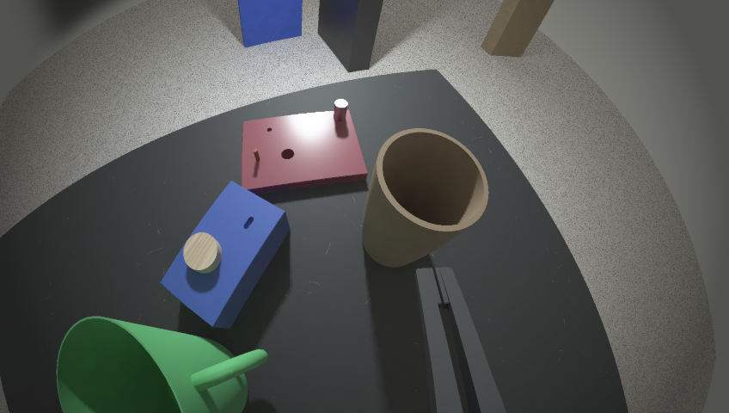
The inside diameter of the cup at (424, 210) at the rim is 6.9 cm.
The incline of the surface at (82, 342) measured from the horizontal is 89 degrees.
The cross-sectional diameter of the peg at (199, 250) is 3.0 cm.
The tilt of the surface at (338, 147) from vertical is 90 degrees.
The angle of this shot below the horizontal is 62 degrees.
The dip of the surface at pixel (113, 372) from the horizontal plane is 87 degrees.
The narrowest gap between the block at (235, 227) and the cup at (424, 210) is 6.5 cm.
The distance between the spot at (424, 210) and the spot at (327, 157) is 11.5 cm.
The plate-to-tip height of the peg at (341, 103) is 2.3 cm.
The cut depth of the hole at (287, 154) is 1.0 cm.
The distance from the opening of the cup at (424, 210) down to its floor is 11.1 cm.
